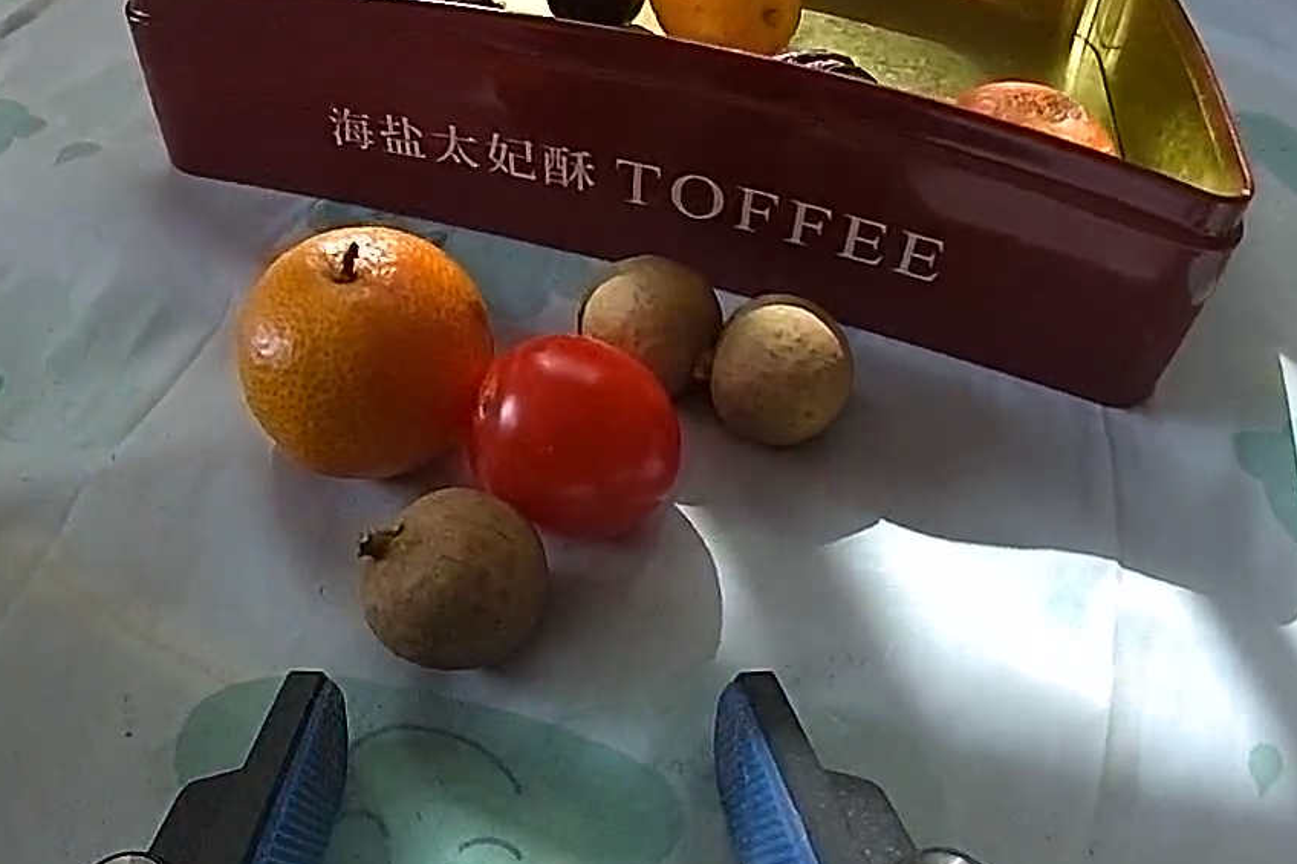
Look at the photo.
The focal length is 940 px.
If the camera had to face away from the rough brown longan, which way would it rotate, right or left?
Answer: right
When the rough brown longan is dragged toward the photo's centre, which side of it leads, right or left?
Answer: right
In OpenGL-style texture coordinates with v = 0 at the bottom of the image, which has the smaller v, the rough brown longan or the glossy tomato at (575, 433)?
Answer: the rough brown longan
